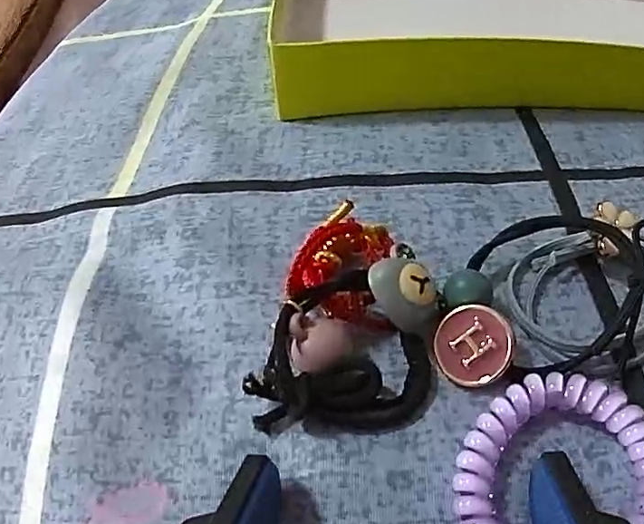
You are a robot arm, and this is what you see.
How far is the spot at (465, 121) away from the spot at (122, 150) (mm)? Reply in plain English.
Straight-line distance, the spot at (465, 121) to the spot at (122, 150): 135 mm.

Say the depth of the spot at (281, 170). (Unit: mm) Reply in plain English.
The scene depth at the spot at (281, 170) is 192 mm.

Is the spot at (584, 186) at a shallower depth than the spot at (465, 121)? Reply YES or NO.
YES.

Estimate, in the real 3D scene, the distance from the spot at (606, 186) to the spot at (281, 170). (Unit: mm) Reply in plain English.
The 3D distance between the spot at (606, 186) and the spot at (281, 170) comes to 112 mm.

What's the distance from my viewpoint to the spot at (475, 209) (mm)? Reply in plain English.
The range from the camera to the spot at (475, 209) is 169 mm.

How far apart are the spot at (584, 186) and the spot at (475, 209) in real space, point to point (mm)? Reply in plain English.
Going straight from the spot at (584, 186) to the spot at (475, 209) covers 42 mm.

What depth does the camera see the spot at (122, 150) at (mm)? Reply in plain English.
The photo places the spot at (122, 150) at a depth of 214 mm.

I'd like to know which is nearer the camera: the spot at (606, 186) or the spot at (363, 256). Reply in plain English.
From the camera's viewpoint, the closer of the spot at (606, 186) and the spot at (363, 256) is the spot at (363, 256).

